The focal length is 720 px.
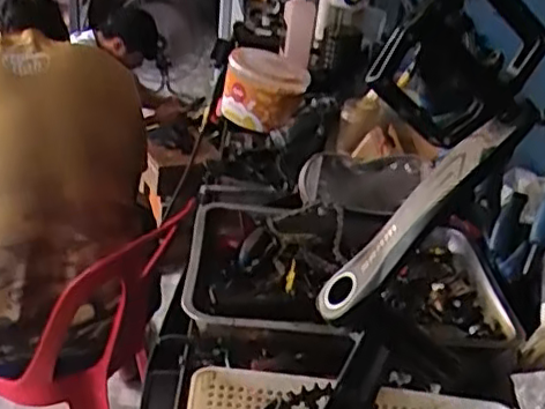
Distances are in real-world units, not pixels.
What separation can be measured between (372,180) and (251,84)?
505 millimetres

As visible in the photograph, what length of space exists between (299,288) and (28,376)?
692 mm

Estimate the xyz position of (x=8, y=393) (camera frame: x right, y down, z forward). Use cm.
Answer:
(-51.0, 36.5, 136.9)

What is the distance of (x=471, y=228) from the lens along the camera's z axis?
1078 mm

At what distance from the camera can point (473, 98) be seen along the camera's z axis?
0.482 meters

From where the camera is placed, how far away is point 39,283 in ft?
4.349

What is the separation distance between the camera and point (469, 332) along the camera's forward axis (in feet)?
2.738

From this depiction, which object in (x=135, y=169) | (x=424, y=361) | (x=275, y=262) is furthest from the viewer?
(x=135, y=169)

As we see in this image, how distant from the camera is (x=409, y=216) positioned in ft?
1.701

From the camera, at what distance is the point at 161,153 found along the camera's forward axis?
233.3 cm

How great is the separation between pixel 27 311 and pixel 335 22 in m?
1.009

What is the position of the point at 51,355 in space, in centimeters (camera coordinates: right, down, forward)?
(-41.7, 28.4, 133.7)

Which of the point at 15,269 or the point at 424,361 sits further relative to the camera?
the point at 15,269

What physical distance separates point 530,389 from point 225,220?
0.484 m

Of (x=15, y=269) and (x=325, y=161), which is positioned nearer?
(x=325, y=161)

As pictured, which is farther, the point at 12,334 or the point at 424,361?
the point at 12,334

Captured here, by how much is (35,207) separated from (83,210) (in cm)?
9.1

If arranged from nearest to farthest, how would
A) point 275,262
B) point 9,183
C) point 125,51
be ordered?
point 275,262
point 9,183
point 125,51

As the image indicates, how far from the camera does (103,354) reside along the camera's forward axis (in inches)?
54.78

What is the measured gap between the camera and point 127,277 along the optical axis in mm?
1330

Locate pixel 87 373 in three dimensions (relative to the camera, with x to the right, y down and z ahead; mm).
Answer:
(-367, 335, 1408)

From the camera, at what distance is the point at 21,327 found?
131.3 centimetres

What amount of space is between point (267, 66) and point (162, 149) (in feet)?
2.866
